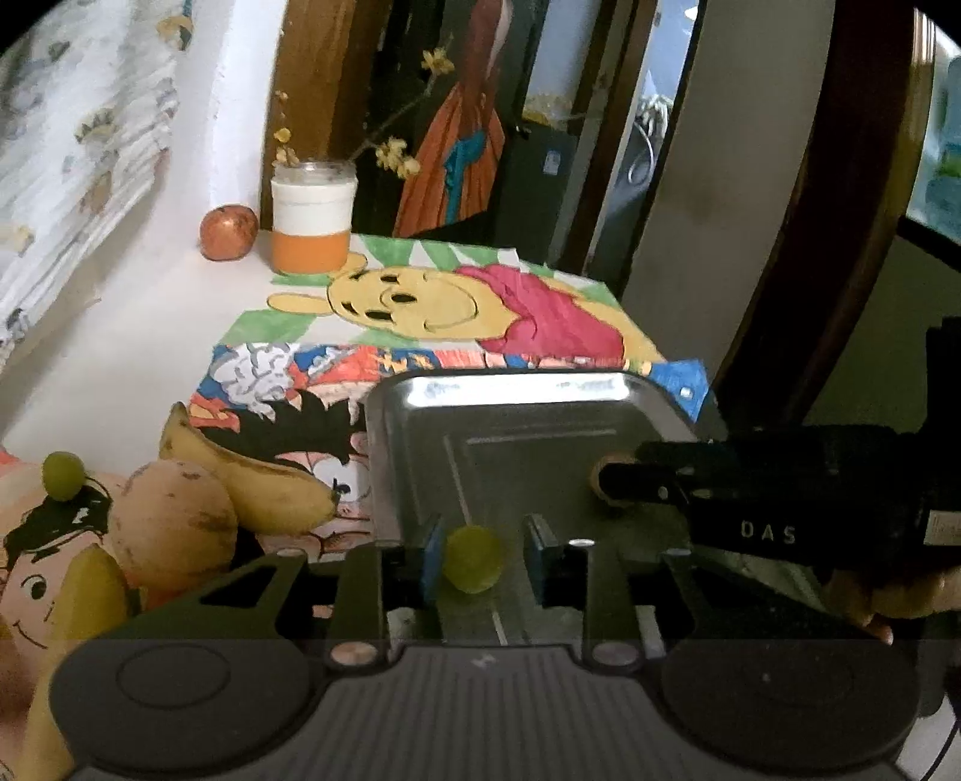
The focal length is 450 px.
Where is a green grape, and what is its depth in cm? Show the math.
Position in the image: (472, 551)
Edge pixels: (469, 594), (478, 526)
Span in the image = √((478 - 469)² + (594 - 526)²) = 69 px
Real span ≈ 2.8 cm
Distance = focal length · real span / span in the image = 450 · 2.8 / 69 = 18.3 cm
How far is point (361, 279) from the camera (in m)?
0.413
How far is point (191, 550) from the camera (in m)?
0.121
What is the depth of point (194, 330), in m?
0.286
